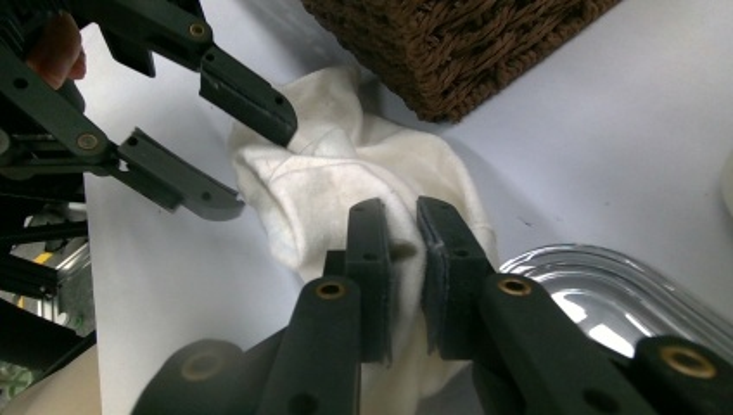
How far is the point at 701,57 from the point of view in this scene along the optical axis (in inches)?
5.27

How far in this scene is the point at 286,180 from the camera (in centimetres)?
12.2

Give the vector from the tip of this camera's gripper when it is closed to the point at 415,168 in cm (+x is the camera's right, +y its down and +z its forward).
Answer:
(0.8, -2.0, 1.8)

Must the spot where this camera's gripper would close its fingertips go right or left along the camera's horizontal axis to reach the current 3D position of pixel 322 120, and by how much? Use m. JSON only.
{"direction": "left", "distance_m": 0.028}

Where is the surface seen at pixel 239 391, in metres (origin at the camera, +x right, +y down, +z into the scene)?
(-0.017, 0.025, 0.050)

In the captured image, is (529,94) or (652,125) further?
(529,94)

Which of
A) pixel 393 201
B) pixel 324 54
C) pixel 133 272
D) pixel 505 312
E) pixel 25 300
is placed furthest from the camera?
pixel 25 300

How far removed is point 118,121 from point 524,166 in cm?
27.2

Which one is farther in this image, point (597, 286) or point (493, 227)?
point (493, 227)

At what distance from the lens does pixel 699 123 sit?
0.406ft

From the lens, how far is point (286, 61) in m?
0.227

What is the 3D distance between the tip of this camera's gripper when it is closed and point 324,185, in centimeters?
2.6

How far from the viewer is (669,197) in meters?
0.116

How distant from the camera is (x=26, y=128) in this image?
0.109 metres

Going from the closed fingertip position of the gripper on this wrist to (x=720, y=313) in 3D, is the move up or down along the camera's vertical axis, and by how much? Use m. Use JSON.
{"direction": "down", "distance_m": 0.022}

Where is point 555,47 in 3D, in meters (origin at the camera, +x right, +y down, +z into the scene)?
(0.080, -0.067, 0.158)

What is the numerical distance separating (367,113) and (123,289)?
0.147 metres

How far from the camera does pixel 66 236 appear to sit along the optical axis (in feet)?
4.083

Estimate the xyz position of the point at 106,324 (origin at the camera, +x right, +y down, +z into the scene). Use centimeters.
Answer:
(-12.4, 5.6, 17.8)

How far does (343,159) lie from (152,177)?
0.059 metres

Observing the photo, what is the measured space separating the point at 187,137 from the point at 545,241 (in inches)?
7.98

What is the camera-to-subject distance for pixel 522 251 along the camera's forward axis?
125 millimetres

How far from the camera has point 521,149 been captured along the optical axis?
0.469ft

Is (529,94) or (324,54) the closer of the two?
(529,94)

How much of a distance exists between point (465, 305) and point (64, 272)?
1628 mm

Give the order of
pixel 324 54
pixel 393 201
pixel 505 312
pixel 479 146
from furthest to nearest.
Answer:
1. pixel 324 54
2. pixel 479 146
3. pixel 393 201
4. pixel 505 312

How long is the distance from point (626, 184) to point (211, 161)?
0.191 metres
